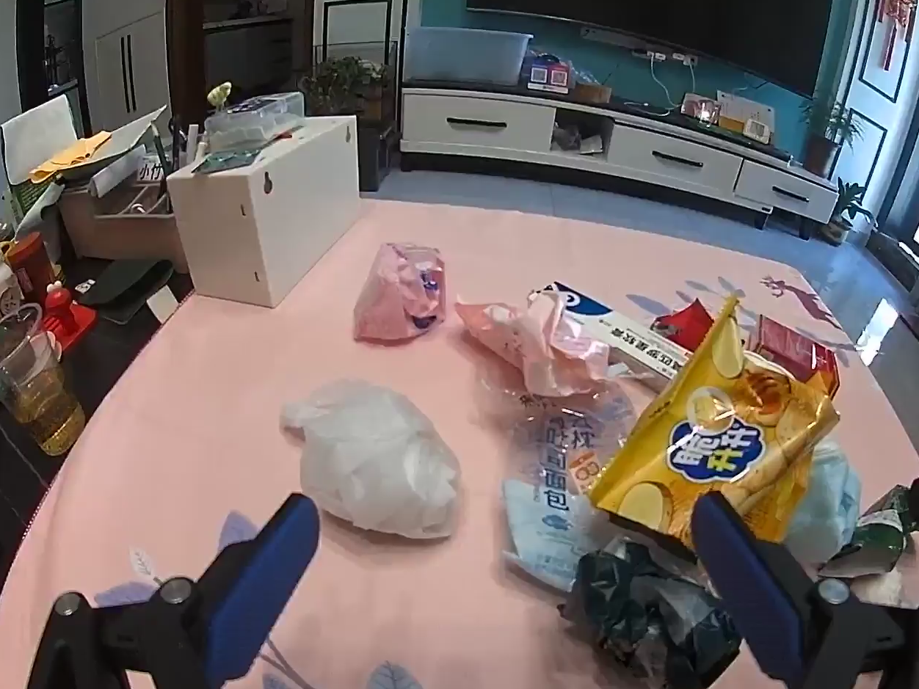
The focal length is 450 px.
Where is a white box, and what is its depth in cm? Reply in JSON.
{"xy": [254, 227], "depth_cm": 29.1}
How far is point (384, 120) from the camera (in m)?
1.60
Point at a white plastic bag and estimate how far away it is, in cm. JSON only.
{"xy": [376, 465], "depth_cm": 18.5}
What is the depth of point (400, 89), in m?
1.58
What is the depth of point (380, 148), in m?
1.50
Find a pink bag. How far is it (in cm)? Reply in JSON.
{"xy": [404, 293], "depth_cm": 30.7}
